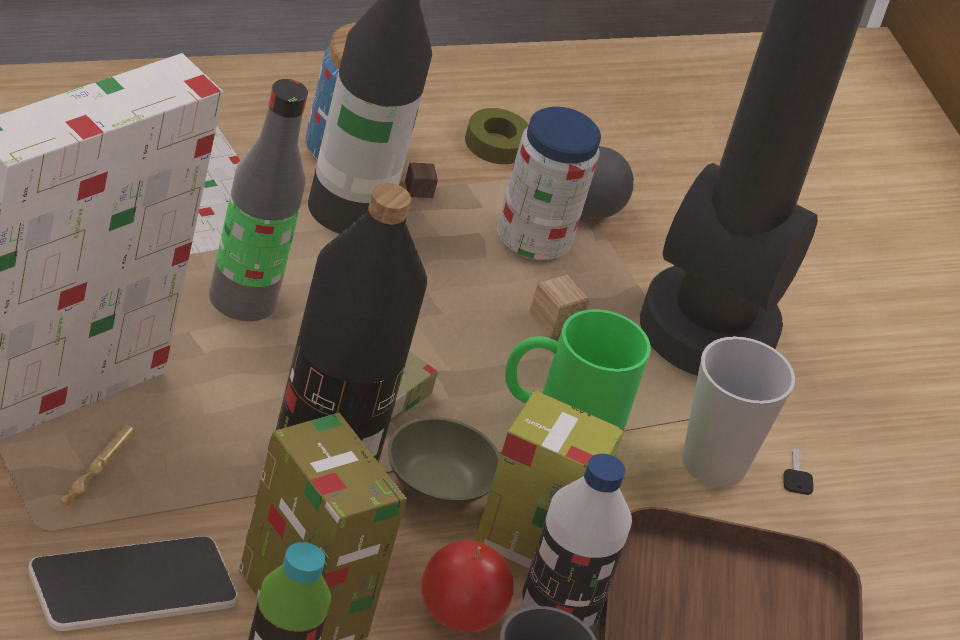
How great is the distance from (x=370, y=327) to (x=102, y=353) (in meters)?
0.269

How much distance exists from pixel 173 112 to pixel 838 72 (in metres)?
0.567

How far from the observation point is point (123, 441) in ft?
9.026

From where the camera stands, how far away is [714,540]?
2826 millimetres

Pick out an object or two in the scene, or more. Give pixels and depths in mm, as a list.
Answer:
- box (539, 471): 2694 mm
- jar (549, 183): 2988 mm

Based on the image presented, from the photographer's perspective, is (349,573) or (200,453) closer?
(349,573)

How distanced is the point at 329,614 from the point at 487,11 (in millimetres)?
915

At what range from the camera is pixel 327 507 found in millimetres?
2540

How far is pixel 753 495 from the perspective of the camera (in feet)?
9.459

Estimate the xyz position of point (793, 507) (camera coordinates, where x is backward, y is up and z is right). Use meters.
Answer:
(-2.883, -0.160, 0.267)

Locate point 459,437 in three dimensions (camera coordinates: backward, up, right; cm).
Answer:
(-282.7, -9.8, -1.7)

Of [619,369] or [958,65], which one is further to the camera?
[958,65]

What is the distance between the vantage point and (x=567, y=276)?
2985 millimetres

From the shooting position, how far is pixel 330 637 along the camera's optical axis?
2.632 m

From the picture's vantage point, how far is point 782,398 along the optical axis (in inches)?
110.76

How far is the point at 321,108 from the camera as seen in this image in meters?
3.058

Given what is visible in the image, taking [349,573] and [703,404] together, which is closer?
[349,573]

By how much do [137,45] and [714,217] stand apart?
637mm
